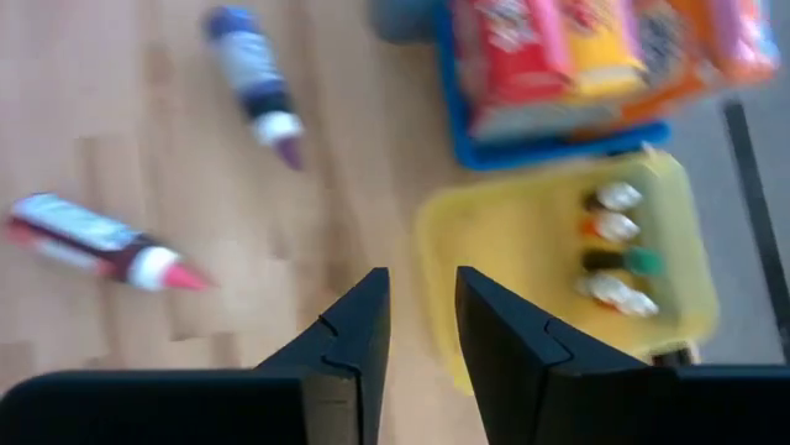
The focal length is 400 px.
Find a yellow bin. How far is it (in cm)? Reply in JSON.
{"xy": [494, 235], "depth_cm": 31.5}
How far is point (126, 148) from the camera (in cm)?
28.5
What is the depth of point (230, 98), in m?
0.297
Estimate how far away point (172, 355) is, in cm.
27.8
